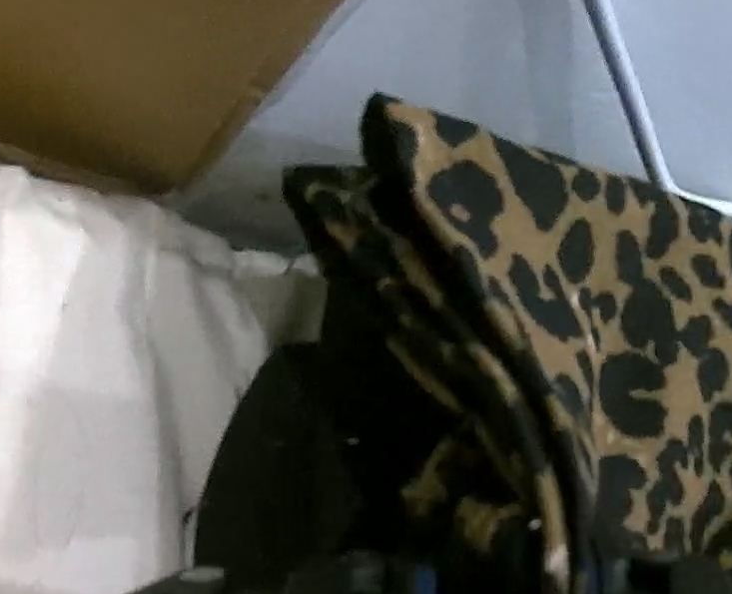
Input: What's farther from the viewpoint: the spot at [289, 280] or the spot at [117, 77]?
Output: the spot at [289, 280]
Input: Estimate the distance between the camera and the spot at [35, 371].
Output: approximately 6.2 in
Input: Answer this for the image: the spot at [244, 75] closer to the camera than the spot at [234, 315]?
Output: yes
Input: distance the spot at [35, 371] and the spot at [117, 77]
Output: approximately 3.1 in
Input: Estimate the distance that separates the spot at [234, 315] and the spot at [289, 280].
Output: approximately 1.0 in
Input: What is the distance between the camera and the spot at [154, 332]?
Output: approximately 7.4 in
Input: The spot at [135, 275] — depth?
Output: approximately 7.4 in
